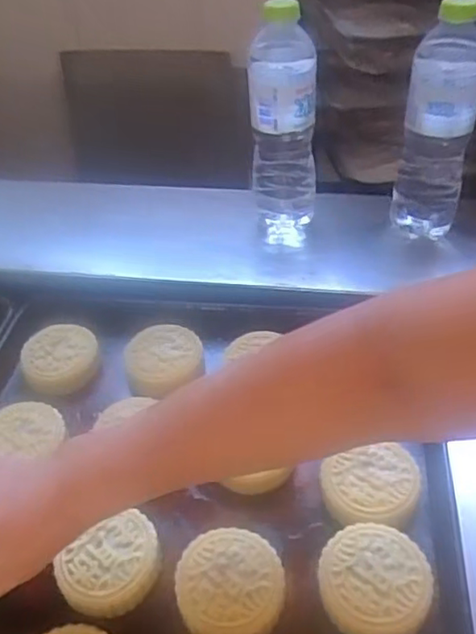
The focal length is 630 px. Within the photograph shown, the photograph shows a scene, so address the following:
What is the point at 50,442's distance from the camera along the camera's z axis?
50.7cm

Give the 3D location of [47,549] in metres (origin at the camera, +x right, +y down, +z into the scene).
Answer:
(-0.112, 0.136, 0.375)

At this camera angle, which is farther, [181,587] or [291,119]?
[291,119]

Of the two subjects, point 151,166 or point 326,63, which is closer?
point 326,63

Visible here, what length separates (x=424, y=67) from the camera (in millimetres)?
570

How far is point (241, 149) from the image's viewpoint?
1454 mm

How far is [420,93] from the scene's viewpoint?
56.9 cm

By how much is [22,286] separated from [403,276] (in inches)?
15.04

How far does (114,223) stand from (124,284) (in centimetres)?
13.7

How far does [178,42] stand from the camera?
1.285 m

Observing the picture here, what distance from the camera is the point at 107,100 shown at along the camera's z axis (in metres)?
1.311

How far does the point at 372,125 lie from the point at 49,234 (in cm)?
40.8

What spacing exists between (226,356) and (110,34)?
99.1 cm

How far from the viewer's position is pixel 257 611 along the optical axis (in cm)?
40.6

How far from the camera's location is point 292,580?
443mm

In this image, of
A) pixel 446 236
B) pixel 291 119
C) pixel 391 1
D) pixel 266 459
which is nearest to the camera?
pixel 266 459

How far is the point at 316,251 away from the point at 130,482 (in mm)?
363

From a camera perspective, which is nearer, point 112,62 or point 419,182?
point 419,182

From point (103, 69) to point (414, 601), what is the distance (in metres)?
1.117

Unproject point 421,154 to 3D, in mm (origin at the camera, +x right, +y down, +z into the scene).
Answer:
(177, -157, 600)

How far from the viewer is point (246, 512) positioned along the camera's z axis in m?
0.480

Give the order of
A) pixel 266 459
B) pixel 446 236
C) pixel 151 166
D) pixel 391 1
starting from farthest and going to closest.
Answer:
pixel 151 166, pixel 391 1, pixel 446 236, pixel 266 459

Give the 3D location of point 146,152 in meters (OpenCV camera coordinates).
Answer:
(-0.217, -0.389, 1.459)
